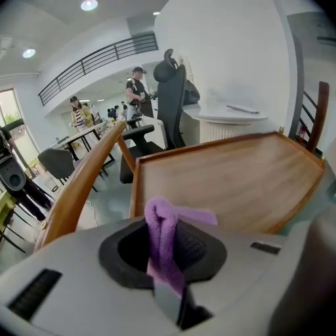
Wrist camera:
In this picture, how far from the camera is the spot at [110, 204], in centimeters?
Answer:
90.7 centimeters
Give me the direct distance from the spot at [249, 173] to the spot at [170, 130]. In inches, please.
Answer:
22.1 inches
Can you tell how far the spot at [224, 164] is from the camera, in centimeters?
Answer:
22.2 centimeters
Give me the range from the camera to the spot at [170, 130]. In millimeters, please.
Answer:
654 millimeters
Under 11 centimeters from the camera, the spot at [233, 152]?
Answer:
no
